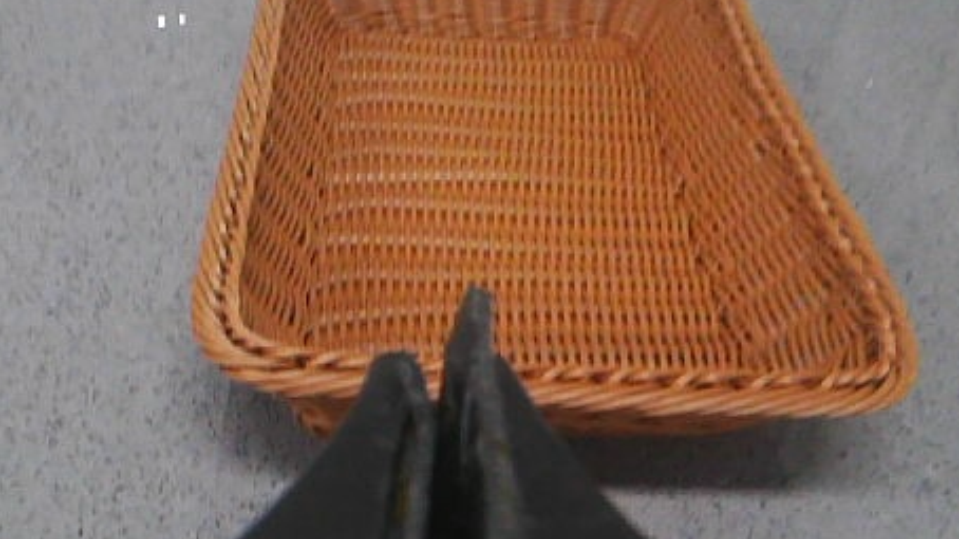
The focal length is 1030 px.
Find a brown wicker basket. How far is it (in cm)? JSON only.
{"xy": [546, 115], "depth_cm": 53.2}
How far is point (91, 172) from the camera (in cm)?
48.5
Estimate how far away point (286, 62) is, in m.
0.48
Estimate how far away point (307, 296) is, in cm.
41.8
